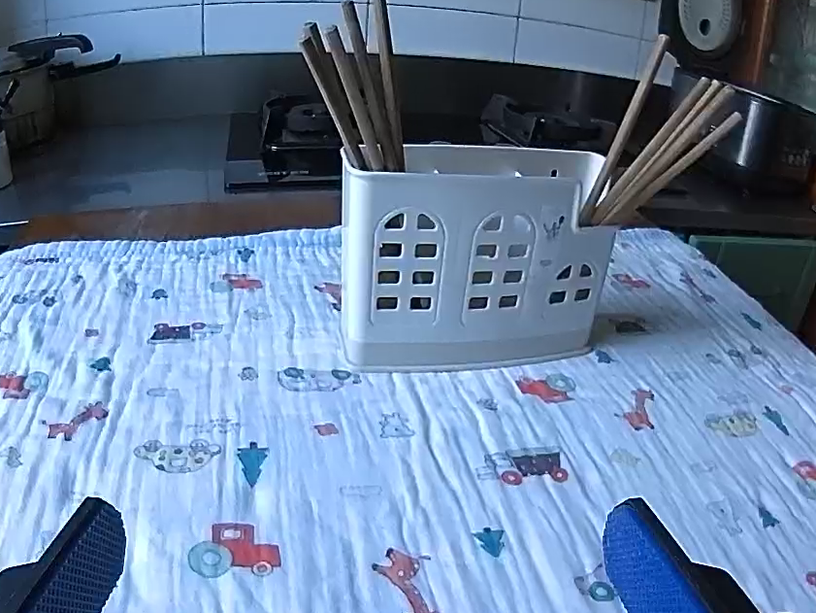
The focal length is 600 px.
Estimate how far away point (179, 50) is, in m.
1.04
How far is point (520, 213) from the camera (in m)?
0.36
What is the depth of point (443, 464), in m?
0.34
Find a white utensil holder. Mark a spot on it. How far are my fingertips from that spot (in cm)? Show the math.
Where the fingertips would meet: at (364, 491), depth ≈ 13.1 cm
White utensil holder: at (468, 257), depth ≈ 37.1 cm
Ahead = object depth - fingertip depth = 37.1 - 13.1 = 24.0 cm
Right of the fingertips ≈ 6.5 cm
Down from the fingertips ≈ -8.3 cm
Distance = √(ahead² + right² + down²) = √(24.0² + 6.5² + (-8.3)²) = 26.2 cm
